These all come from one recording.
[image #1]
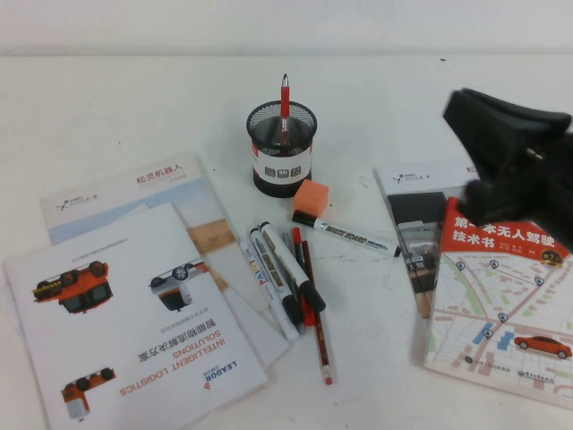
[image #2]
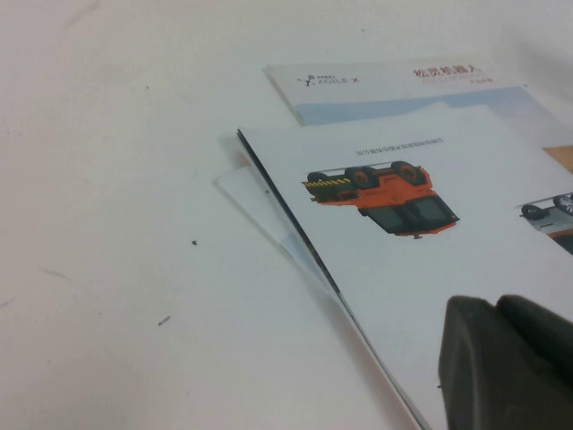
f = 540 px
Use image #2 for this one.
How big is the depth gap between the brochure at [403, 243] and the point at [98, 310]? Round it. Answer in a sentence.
Taking the point at [98, 310] as the reference, the brochure at [403, 243] is farther away by 0.05 m.

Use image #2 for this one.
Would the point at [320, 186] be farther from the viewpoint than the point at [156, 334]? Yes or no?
Yes.

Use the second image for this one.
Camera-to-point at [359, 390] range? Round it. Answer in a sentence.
The range from the camera to the point at [359, 390] is 0.24 m.

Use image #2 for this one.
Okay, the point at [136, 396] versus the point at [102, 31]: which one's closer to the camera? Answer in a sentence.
Comparing the point at [136, 396] and the point at [102, 31], the smaller distance from the camera belongs to the point at [136, 396].

